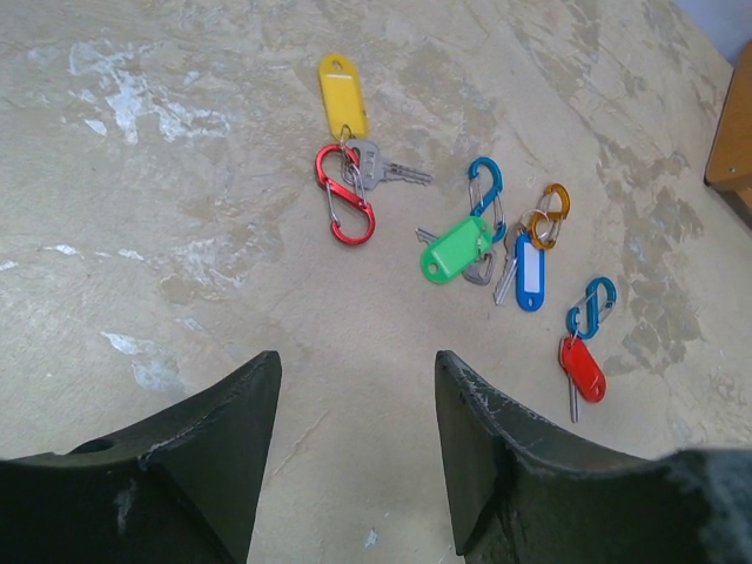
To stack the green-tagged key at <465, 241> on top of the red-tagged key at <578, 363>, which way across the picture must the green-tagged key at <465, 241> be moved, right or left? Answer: right
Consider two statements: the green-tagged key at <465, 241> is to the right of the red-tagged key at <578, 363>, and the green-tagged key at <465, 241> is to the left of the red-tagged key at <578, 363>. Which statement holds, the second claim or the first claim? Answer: the second claim
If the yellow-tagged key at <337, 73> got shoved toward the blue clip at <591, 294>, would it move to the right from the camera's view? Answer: yes
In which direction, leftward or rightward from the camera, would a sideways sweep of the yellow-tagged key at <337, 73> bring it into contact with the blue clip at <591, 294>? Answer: rightward
